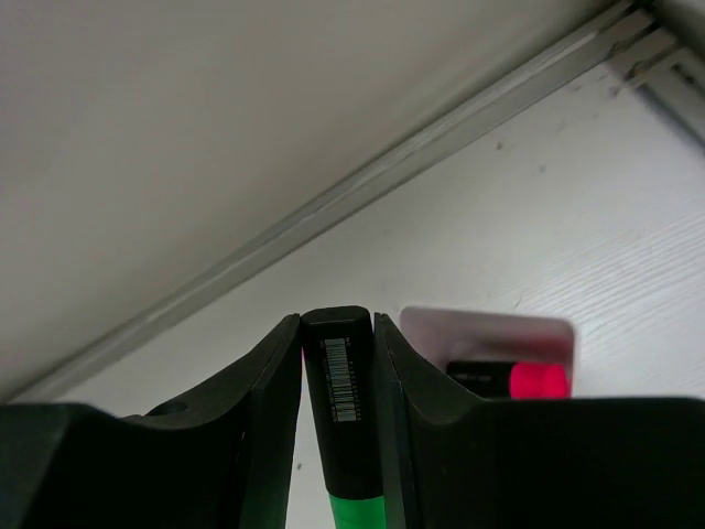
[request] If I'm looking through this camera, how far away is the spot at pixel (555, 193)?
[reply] 37.0 cm.
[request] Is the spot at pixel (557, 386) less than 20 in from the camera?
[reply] Yes.
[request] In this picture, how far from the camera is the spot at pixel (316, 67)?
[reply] 33.8 cm.
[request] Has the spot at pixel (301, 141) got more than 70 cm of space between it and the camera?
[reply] No.
